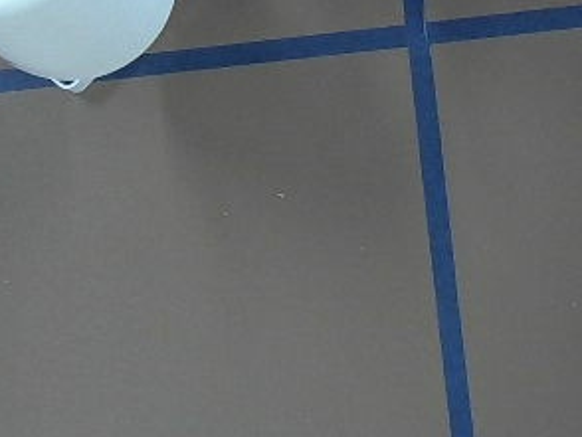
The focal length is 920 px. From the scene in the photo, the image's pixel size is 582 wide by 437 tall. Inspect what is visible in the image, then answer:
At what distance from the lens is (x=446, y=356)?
405 mm

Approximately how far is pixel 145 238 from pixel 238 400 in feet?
0.272

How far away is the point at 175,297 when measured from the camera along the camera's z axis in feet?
1.352

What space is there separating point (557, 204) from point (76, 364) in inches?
8.83

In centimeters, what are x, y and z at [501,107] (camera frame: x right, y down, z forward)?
(9.3, -4.9, 40.1)

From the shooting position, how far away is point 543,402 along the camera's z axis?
1.319 ft

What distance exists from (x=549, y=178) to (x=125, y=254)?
0.624 ft

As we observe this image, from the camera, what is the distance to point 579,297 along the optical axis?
40.0cm

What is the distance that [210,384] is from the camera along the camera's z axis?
0.412 metres

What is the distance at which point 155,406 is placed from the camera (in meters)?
0.414

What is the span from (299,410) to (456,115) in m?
0.147

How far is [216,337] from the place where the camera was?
16.19 inches

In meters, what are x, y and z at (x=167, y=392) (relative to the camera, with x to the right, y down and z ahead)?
(-0.055, 0.077, 0.413)

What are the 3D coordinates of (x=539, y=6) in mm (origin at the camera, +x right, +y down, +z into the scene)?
(109, -93, 398)

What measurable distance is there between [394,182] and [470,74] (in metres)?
0.058

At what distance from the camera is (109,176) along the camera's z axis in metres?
0.413

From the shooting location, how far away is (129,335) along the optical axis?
0.414 metres

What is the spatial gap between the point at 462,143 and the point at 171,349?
0.158 m
